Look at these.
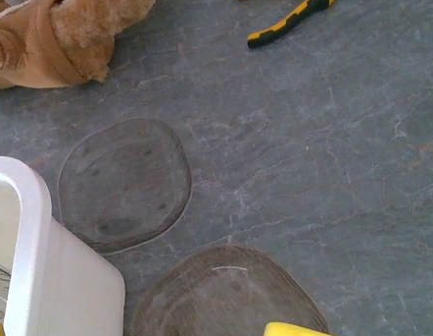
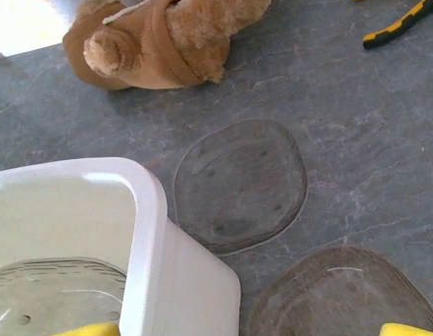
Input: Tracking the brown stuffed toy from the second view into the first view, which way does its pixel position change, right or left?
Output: left
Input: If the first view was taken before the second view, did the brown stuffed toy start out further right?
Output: no
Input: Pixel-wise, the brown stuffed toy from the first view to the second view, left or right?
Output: right
